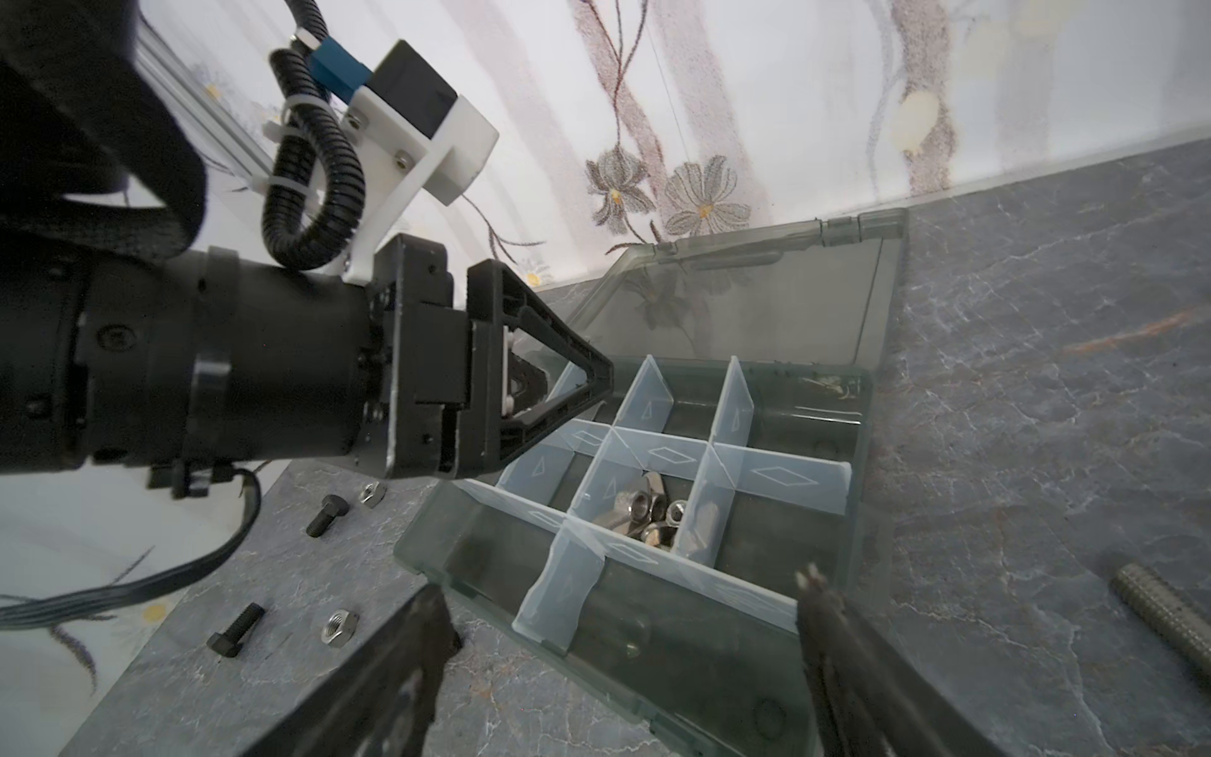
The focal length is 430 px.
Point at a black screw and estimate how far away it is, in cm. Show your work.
Position in the image: (334, 506)
Endpoints: (317, 537), (340, 497)
Apparent size = √((340 - 317)² + (537 - 497)²) = 46 px
True size ≈ 4.7 cm
Depth = focal length × true size / apparent size = 430 × 4.7 / 46 = 43.9 cm
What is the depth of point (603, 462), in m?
0.282
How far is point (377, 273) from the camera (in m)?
0.134
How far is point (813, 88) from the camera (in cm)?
39.2
